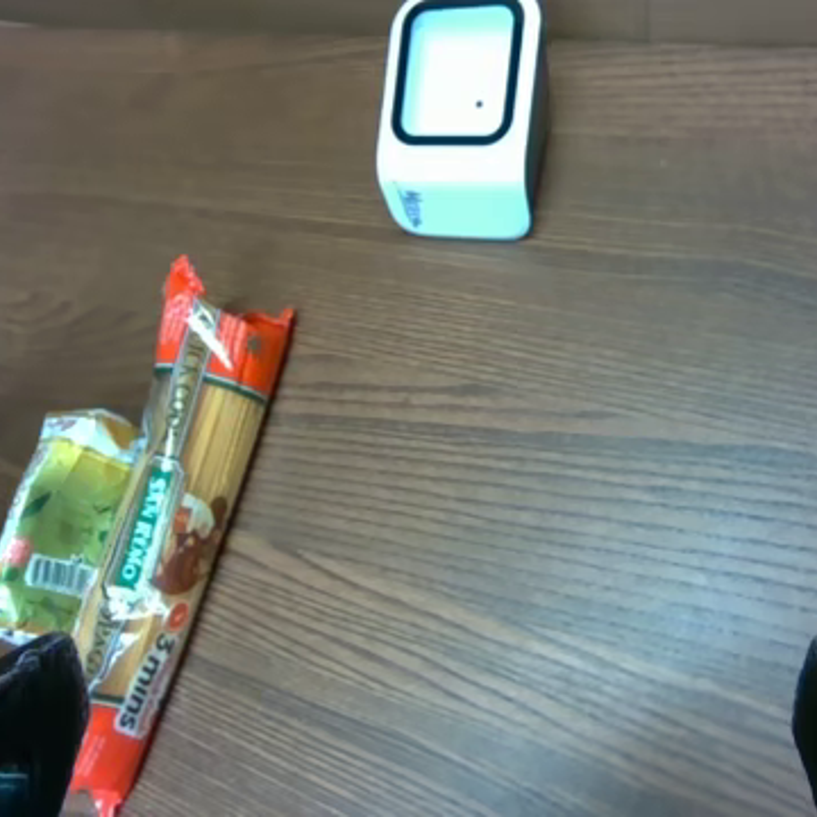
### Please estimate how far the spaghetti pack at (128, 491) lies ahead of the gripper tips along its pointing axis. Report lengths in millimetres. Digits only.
281

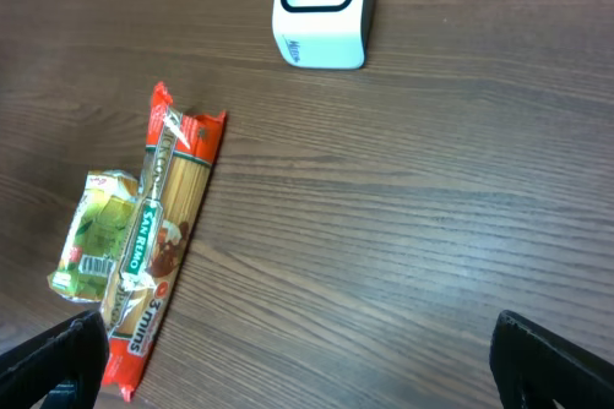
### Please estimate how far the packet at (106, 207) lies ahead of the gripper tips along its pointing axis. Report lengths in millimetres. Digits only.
292

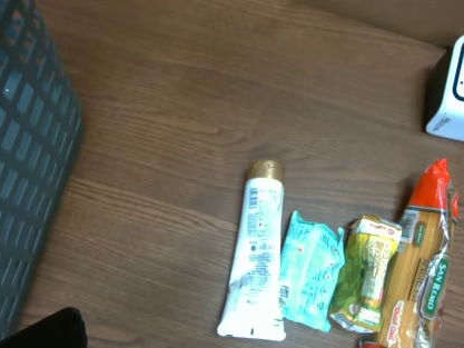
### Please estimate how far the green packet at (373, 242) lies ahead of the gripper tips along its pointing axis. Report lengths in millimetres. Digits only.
292

